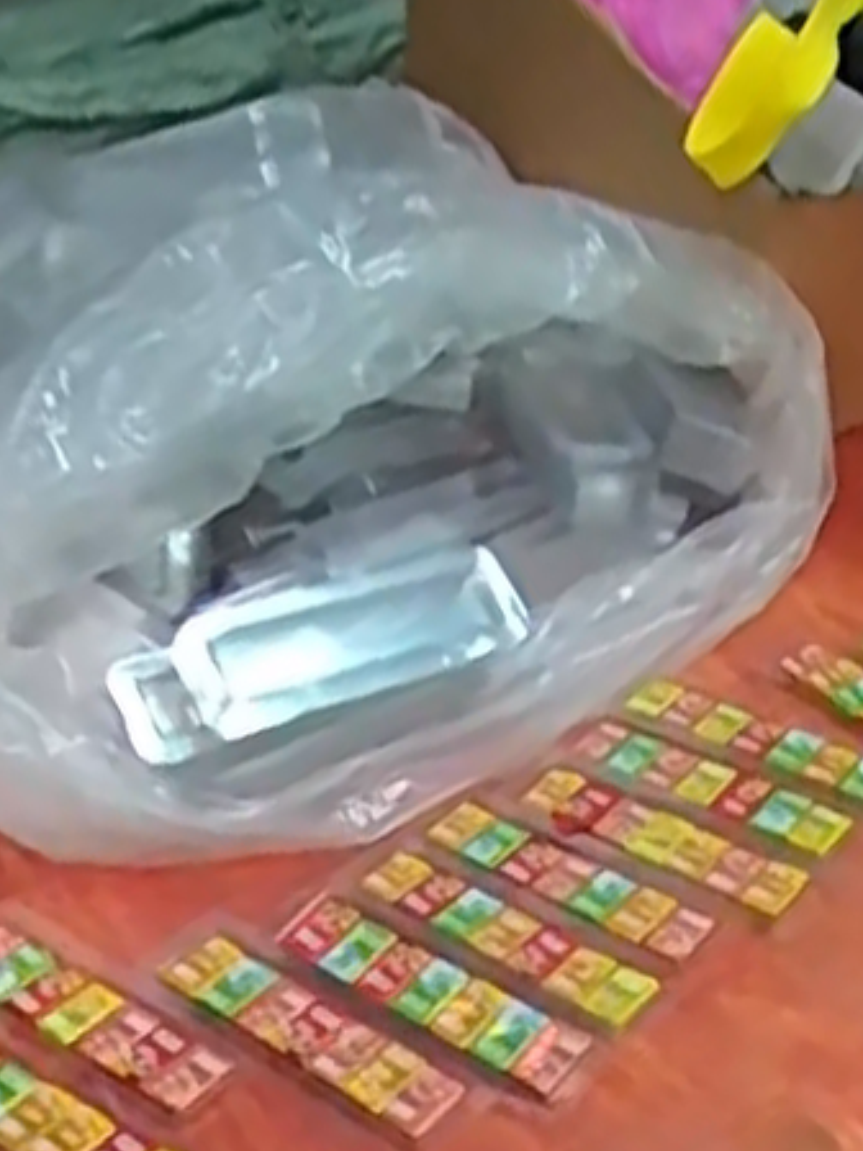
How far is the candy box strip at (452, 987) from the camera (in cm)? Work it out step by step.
Endpoints: (292, 917), (573, 1071)
Actual span ≈ 10.9 cm
Span in pixels = √((573 − 292)² + (1071 − 917)²) = 320 px
Focal length ≈ 1670 px
Distance = focal length × actual span / span in pixels = 1670 × 10.9 / 320 = 56.9 cm
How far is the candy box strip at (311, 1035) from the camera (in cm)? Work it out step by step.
Endpoints: (182, 951), (443, 1118)
Actual span ≈ 10.2 cm
Span in pixels = √((443 − 182)² + (1118 − 951)²) = 310 px
Distance = focal length × actual span / span in pixels = 1670 × 10.2 / 310 = 54.9 cm
